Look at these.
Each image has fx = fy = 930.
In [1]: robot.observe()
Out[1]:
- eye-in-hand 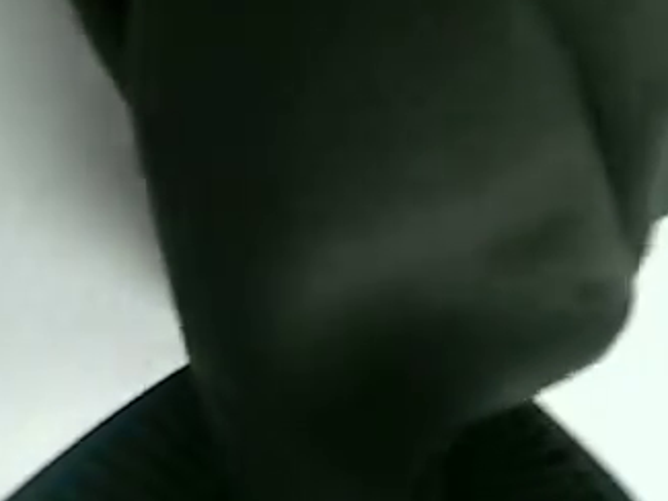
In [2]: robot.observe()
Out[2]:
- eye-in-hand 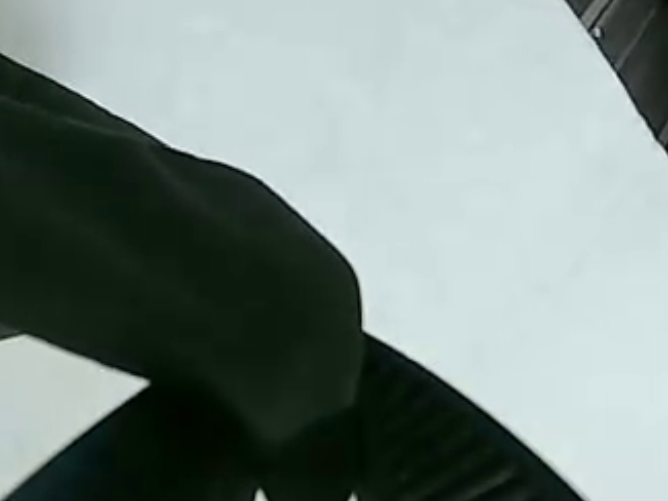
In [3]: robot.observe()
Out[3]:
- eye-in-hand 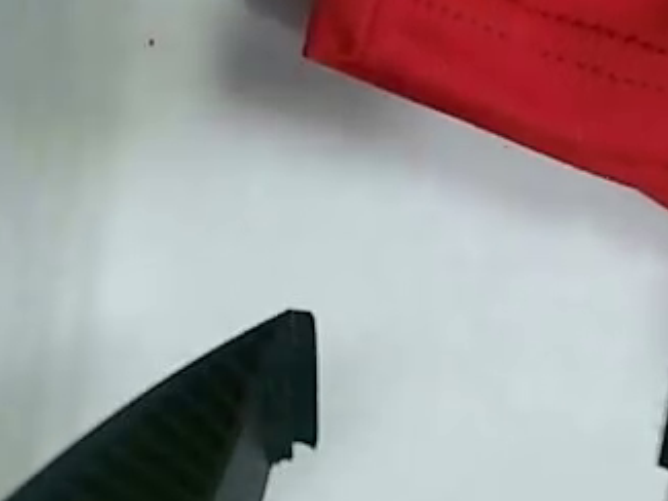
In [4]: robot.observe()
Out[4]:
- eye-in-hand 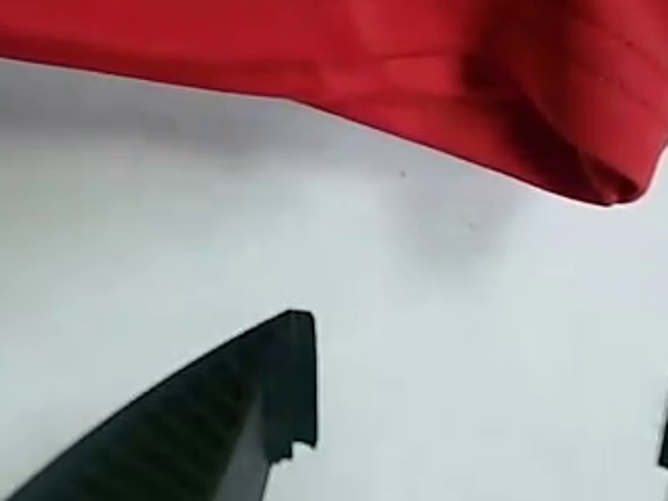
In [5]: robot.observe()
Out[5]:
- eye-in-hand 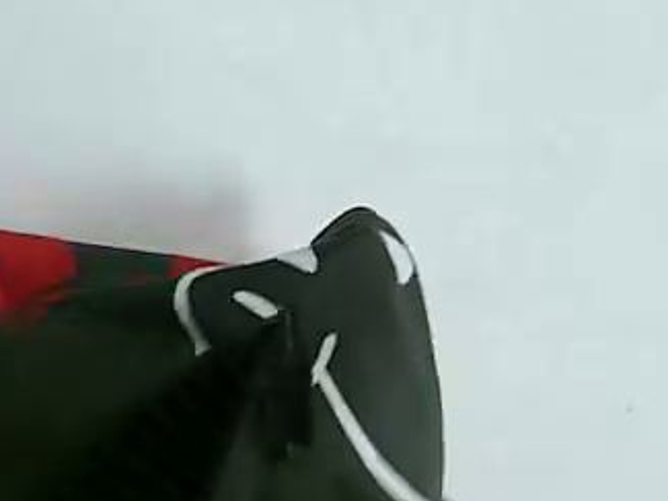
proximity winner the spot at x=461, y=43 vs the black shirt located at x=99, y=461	the black shirt located at x=99, y=461
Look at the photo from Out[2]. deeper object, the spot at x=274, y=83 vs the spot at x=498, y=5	the spot at x=498, y=5
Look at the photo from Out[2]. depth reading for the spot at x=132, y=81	255mm
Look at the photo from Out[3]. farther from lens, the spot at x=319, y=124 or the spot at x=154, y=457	the spot at x=319, y=124
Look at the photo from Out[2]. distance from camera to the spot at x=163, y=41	260mm
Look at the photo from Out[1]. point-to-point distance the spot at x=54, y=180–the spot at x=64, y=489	38mm
